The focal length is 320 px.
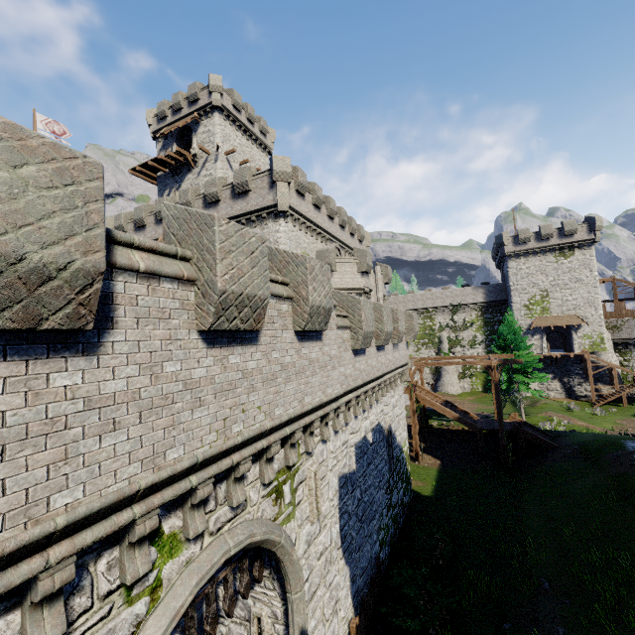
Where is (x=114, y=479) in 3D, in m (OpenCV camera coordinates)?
(-2.37, 1.89, 3.70)

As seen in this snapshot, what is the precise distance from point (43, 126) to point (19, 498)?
5697 cm

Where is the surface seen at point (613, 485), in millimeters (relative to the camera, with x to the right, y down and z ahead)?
(14648, 8318, 15703)

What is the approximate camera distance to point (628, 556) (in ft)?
38.0

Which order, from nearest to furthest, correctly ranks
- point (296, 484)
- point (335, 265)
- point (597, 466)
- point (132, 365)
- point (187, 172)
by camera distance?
point (132, 365) → point (296, 484) → point (597, 466) → point (335, 265) → point (187, 172)

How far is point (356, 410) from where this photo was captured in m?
12.1

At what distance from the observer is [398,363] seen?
1764cm

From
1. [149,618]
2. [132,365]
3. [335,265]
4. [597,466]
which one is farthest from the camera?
[335,265]

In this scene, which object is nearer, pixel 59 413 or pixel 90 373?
pixel 59 413

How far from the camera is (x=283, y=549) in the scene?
7004 mm

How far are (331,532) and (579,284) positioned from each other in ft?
156

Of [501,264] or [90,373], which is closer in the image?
[90,373]

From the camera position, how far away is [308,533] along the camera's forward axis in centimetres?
837

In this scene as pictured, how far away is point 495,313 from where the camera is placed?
4797 cm

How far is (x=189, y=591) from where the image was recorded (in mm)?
4746

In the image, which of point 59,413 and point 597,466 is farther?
point 597,466

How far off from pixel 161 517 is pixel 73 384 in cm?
261

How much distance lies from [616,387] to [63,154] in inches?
2065

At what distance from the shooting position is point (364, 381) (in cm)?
1199

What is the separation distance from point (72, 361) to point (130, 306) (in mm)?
924

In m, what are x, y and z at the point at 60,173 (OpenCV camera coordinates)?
(-2.45, -1.37, 3.02)

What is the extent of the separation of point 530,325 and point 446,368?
42.0 ft

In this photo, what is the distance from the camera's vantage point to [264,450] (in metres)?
6.78
